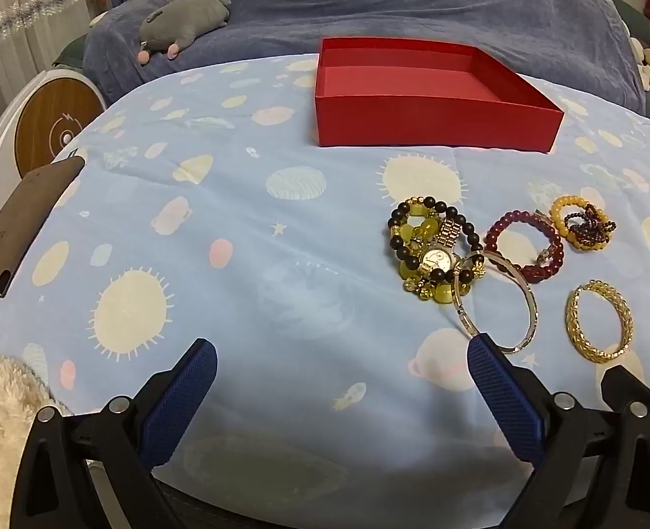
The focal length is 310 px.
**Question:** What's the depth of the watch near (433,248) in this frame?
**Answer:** ~6.7 in

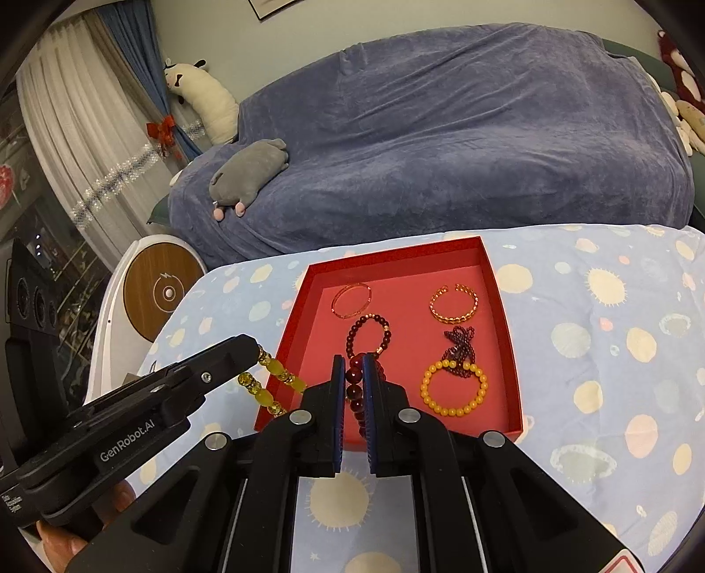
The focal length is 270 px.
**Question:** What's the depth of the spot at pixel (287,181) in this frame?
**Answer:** ~40.3 in

